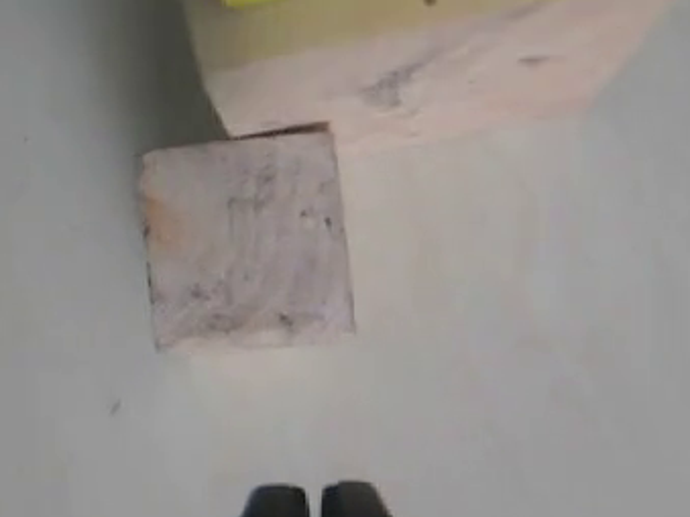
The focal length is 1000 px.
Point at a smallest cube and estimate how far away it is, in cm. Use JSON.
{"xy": [249, 259], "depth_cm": 19.0}
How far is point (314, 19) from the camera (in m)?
0.155
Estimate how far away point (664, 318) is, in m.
0.224
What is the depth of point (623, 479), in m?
0.220
